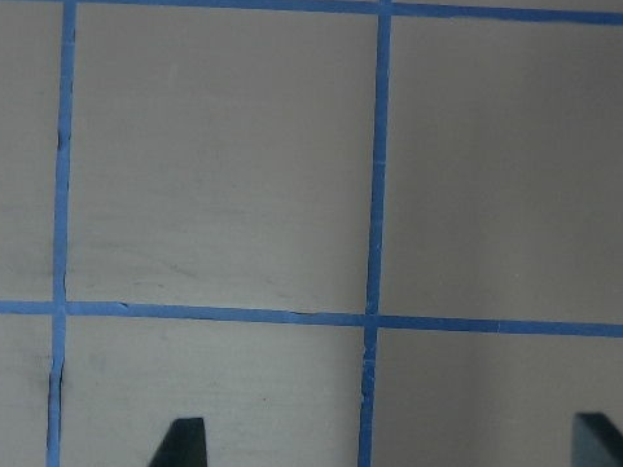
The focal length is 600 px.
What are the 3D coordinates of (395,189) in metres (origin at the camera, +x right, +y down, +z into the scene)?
(0.064, -0.034, 0.455)

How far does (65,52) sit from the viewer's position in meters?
0.462

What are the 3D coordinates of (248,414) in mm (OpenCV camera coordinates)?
(-49, 140, 472)

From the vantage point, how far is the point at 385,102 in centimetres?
45.2

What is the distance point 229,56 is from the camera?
0.456m

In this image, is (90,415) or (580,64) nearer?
(580,64)

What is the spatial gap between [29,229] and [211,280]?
146mm

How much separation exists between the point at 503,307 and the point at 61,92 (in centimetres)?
37.7

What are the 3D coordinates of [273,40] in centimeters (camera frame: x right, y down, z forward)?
(-2.9, -14.7, 45.3)

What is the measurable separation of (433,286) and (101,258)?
0.840 feet

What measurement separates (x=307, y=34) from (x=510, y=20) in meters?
0.155

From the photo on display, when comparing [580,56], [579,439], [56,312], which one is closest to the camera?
[579,439]

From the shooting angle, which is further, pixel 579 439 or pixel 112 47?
pixel 112 47

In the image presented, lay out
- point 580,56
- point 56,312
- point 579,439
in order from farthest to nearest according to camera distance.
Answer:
point 56,312
point 580,56
point 579,439

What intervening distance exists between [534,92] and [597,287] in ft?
0.517

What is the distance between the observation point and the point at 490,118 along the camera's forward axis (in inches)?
17.64

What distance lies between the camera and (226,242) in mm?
464

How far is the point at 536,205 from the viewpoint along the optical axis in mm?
450

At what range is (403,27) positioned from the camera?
448mm

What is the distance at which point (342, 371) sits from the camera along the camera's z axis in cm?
46.6

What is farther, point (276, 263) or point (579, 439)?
point (276, 263)

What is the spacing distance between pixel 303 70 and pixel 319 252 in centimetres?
14.0

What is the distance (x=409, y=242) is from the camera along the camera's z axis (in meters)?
0.457
